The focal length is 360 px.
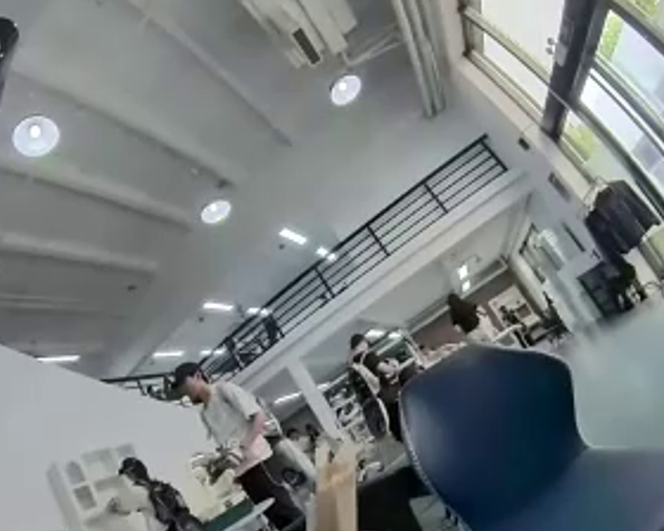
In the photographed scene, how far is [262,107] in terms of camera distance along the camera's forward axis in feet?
20.15

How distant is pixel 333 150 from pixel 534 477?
7106mm

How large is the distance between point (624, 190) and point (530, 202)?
2.78 meters

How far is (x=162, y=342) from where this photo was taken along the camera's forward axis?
27.386ft

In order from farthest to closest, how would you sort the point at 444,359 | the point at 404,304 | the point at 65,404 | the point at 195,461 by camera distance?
1. the point at 404,304
2. the point at 195,461
3. the point at 65,404
4. the point at 444,359

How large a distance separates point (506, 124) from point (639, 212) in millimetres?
2504

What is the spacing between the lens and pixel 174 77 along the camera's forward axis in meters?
5.08

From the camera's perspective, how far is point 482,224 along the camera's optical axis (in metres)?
5.84

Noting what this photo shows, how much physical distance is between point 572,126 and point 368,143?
12.488ft

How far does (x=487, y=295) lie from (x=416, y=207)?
2486 mm

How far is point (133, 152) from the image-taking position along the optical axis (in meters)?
5.68

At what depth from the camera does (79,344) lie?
788.3 cm

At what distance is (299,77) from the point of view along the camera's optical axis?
19.589 ft

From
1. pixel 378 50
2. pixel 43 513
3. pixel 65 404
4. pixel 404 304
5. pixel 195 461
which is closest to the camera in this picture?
pixel 43 513

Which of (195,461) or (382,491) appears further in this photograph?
(195,461)

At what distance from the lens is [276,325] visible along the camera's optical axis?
23.920ft

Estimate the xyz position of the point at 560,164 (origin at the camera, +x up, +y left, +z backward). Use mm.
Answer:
(1499, -3036, -4472)

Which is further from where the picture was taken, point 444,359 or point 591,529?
point 444,359

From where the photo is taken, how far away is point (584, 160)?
4.20 meters

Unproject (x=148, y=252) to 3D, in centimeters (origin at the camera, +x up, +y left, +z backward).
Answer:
(40.3, 390.6, -741.6)

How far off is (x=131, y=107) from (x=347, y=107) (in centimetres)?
375.1

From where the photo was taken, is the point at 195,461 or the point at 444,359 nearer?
the point at 444,359

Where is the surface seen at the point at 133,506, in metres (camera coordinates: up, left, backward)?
(-2.426, 2.181, -2.982)
